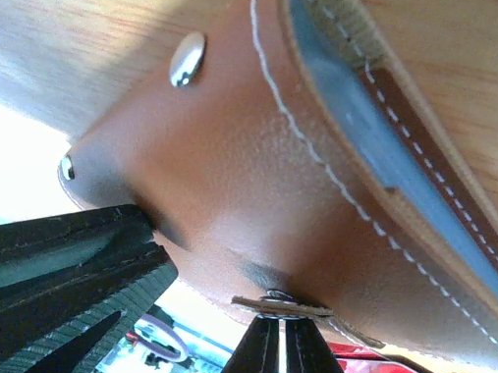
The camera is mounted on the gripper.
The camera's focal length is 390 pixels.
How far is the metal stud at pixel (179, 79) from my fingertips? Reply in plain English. Looks like 6.8 centimeters.
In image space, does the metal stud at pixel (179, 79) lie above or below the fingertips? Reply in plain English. The metal stud at pixel (179, 79) appears above the fingertips in the picture.
